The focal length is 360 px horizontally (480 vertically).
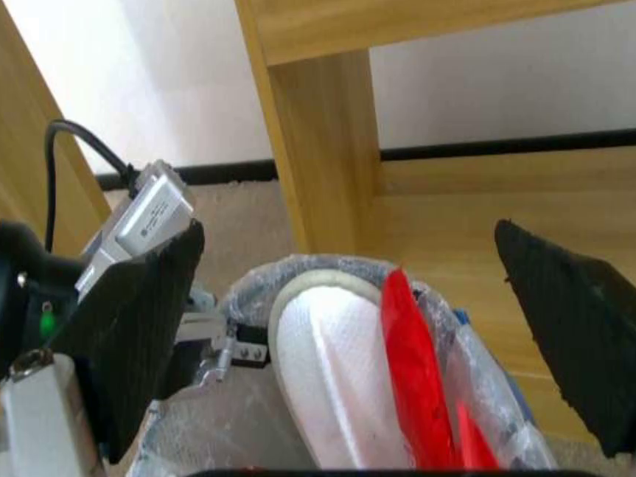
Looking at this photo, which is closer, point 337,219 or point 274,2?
point 274,2

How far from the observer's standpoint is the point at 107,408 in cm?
7.3

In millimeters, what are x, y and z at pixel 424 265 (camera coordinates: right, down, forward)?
(163, 30, 545)

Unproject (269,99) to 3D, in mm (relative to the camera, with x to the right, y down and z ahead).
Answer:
(-42, -91, 310)

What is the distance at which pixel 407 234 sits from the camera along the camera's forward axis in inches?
23.35

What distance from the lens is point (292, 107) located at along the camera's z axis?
0.342 metres

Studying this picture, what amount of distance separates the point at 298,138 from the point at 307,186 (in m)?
0.040

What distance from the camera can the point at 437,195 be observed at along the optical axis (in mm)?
636

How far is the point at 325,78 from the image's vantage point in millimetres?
425

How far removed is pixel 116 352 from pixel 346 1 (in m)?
0.247

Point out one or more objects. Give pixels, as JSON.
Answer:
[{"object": "slipper", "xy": [329, 383]}]

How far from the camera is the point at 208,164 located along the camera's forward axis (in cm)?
106.6

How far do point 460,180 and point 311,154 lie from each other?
377 mm

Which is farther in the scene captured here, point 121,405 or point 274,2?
point 274,2

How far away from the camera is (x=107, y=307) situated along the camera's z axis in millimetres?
82

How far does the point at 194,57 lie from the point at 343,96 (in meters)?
0.577

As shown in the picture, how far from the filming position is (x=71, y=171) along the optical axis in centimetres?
77.7

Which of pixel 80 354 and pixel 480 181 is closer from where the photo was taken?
pixel 80 354
